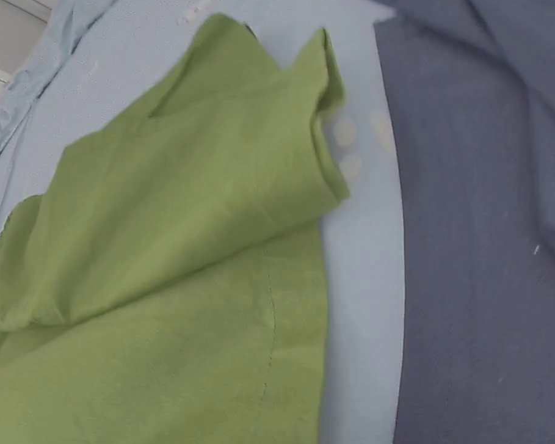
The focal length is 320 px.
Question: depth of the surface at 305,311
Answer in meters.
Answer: The distance between the lens and the surface at 305,311 is 0.115 m.

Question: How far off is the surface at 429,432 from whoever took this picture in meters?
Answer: Looking through the camera, the surface at 429,432 is about 0.082 m away.

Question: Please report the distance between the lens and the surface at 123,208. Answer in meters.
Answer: The distance between the lens and the surface at 123,208 is 0.173 m.

